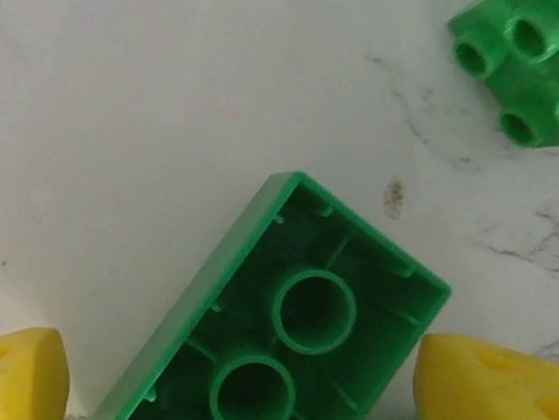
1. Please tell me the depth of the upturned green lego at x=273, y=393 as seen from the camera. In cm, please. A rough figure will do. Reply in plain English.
The z-distance from the camera to the upturned green lego at x=273, y=393 is 9 centimeters.
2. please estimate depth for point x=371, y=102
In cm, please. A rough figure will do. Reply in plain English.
The distance between the lens and point x=371, y=102 is 11 centimeters.
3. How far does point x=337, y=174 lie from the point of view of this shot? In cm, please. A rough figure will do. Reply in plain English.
Point x=337, y=174 lies at roughly 11 centimeters from the camera.
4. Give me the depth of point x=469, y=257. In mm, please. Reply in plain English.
The estimated depth of point x=469, y=257 from the camera is 116 millimeters.
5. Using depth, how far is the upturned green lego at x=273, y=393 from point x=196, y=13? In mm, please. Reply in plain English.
The 3D distance between the upturned green lego at x=273, y=393 and point x=196, y=13 comes to 69 millimeters.
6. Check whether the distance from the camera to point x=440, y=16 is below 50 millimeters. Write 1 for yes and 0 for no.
0
